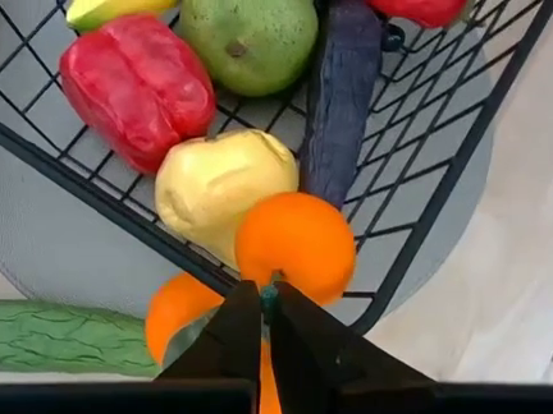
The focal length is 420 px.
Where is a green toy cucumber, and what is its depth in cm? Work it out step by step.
Pixel: (1, 337)
Edge pixels: (15, 371), (17, 299)
Size in the image = sqrt((17 - 15)**2 + (371 - 299)**2) = 72 px
Physical size ~ 3.6 cm
Depth = focal length * physical size / size in the image = 420 * 3.6 / 72 = 21.0 cm
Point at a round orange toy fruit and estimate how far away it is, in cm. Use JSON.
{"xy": [293, 247], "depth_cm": 12.9}
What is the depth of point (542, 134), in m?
0.278
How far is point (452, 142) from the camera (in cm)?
26.8
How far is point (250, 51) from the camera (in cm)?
22.9
